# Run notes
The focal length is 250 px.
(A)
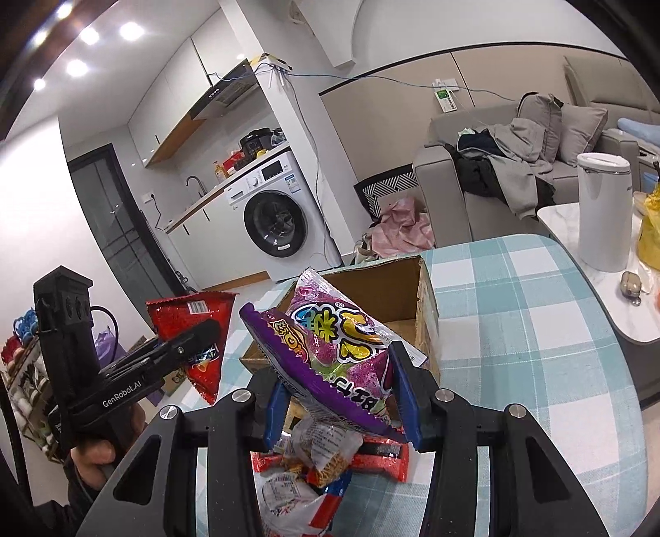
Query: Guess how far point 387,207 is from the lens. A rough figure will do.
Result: About 7 feet
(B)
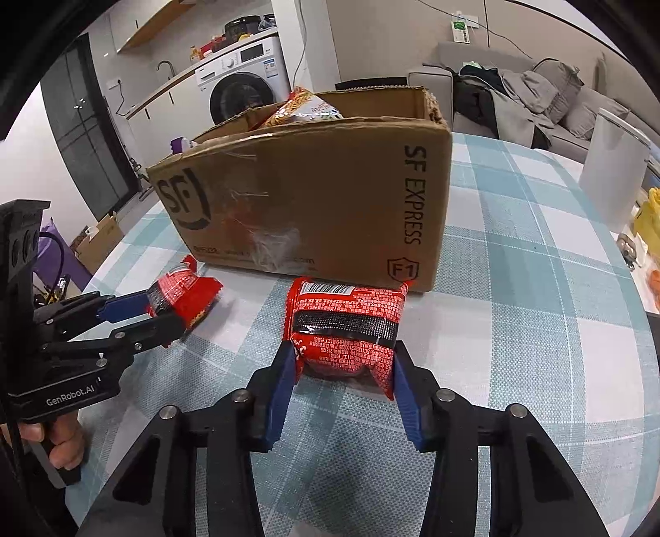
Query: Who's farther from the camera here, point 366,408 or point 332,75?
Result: Point 332,75
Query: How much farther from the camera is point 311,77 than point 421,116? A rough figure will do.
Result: About 3 feet
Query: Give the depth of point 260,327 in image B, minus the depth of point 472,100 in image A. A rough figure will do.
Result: -4 feet
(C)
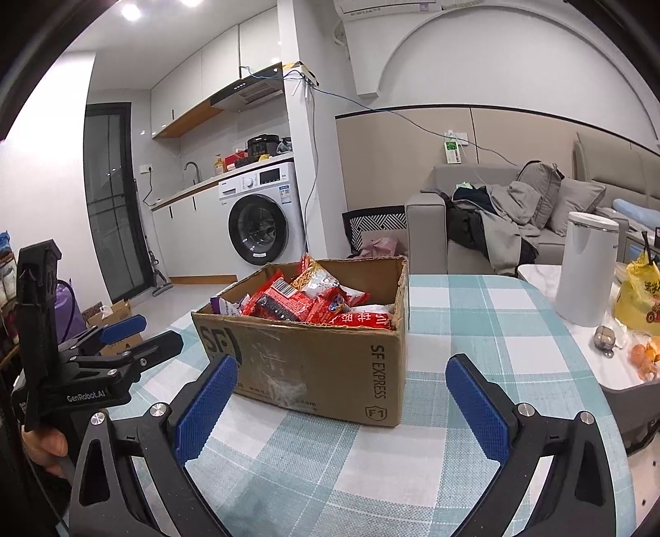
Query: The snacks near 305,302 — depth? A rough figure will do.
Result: About 1 foot
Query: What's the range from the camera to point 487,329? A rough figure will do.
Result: About 1 foot
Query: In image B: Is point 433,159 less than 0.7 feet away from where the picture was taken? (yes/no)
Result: Yes
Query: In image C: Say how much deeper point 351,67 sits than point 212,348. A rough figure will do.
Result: About 6 feet
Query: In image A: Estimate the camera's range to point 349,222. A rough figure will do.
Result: About 6 feet
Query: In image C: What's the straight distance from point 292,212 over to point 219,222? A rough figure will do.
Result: About 3 feet
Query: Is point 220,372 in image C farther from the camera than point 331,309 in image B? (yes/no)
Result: No
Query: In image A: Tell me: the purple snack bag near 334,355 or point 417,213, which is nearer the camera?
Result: The purple snack bag near 334,355
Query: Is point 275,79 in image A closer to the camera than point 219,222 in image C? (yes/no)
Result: Yes
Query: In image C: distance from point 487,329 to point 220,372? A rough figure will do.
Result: About 1 foot
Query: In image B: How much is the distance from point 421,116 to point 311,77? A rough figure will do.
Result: About 5 feet
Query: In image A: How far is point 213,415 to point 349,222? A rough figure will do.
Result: About 6 feet
